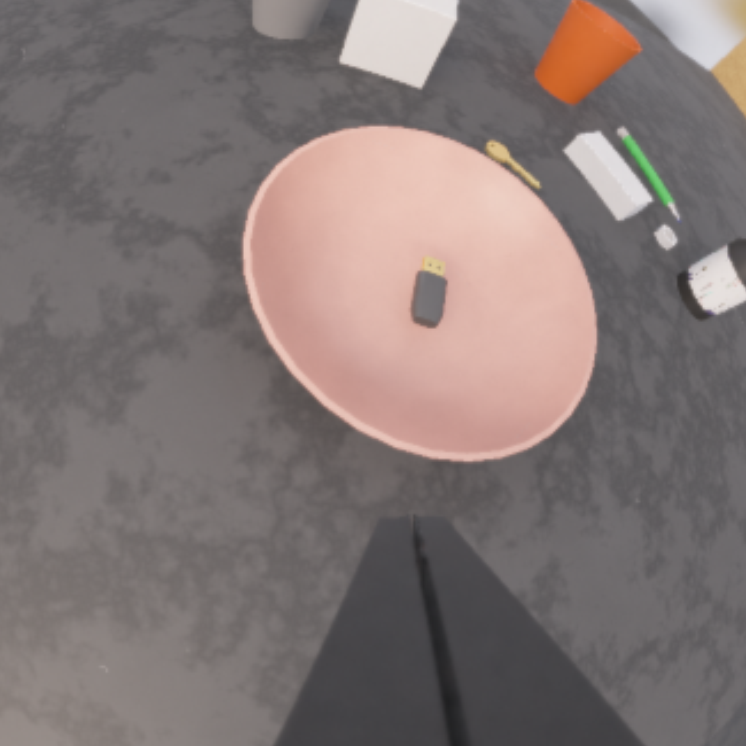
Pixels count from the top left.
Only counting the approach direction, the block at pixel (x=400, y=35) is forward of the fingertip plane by 218 millimetres.
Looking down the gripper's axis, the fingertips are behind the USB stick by 143 millimetres.
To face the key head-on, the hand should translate 91 millimetres to the right and 172 millimetres up.
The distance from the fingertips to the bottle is 365 millimetres.
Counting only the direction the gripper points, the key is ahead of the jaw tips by 241 millimetres.
